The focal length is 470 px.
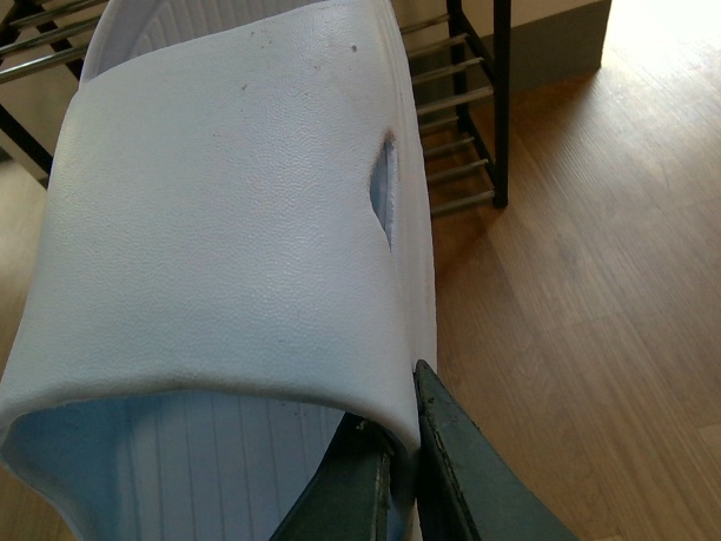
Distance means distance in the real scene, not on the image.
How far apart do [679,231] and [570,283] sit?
160 mm

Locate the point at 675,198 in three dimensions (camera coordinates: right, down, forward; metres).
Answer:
(0.429, -0.098, 0.632)

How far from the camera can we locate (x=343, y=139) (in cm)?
8.9

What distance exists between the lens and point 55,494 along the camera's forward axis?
0.315ft

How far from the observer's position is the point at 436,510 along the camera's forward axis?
0.069 m

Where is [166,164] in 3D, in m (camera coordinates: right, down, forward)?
(-0.036, -0.020, 0.088)

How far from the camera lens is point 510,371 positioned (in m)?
0.557

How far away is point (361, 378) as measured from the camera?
0.070 metres

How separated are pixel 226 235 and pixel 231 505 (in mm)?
82

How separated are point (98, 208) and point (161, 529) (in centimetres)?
8.3

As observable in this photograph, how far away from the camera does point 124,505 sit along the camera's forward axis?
0.114m

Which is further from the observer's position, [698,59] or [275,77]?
[698,59]

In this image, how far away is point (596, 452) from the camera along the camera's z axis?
492mm

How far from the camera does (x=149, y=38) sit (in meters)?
0.137

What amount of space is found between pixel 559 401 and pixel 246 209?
534mm

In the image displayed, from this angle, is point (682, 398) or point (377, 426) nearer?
point (377, 426)

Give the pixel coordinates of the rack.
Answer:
(456,100)

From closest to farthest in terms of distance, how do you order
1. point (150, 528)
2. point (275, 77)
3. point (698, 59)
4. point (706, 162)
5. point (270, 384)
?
point (270, 384), point (275, 77), point (150, 528), point (706, 162), point (698, 59)
